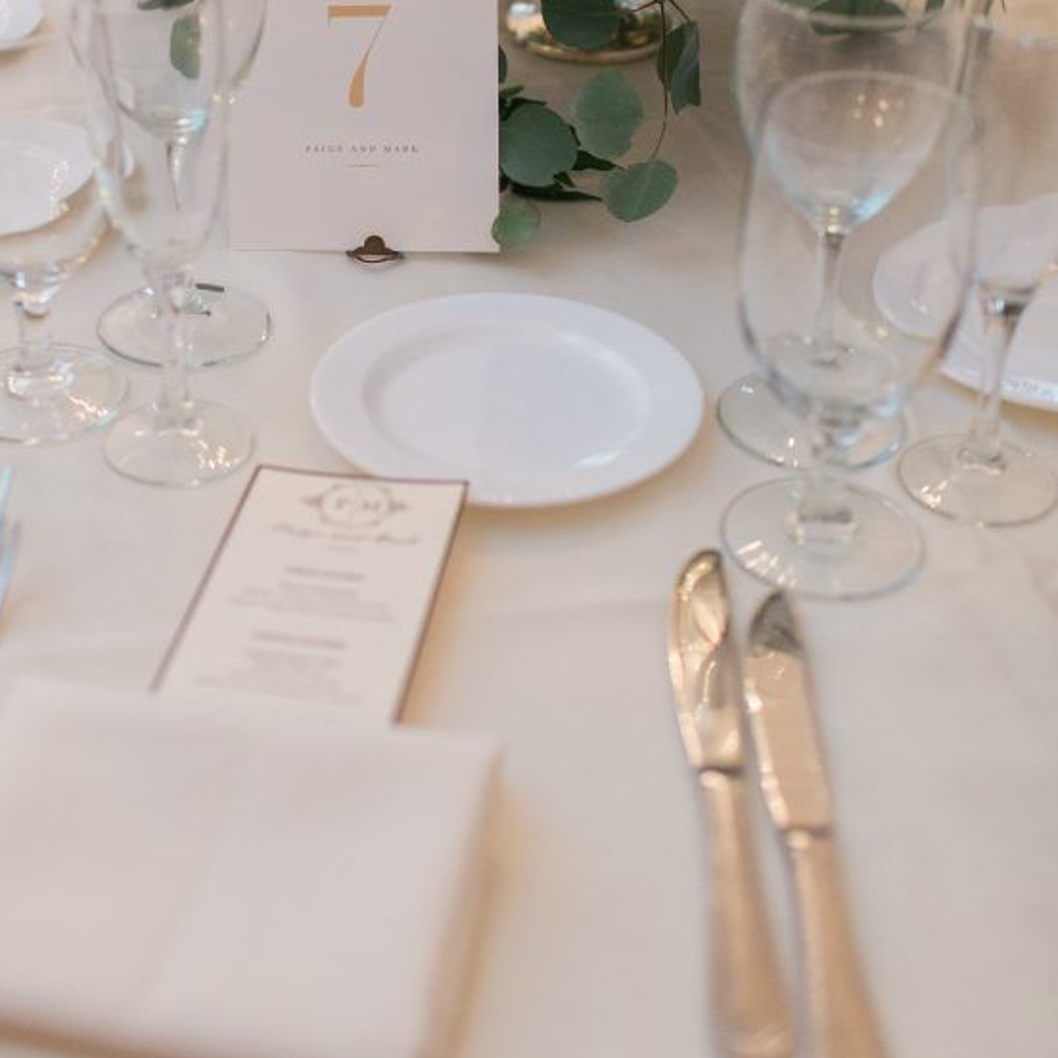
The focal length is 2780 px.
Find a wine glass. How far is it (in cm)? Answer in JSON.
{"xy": [850, 319], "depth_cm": 100.9}
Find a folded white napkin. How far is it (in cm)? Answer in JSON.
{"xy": [202, 888], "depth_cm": 86.2}
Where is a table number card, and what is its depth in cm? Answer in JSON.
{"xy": [372, 60], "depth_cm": 122.9}
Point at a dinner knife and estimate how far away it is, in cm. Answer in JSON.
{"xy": [817, 894], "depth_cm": 88.3}
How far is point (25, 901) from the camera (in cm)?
85.9
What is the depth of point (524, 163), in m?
1.245
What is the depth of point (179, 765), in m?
0.899
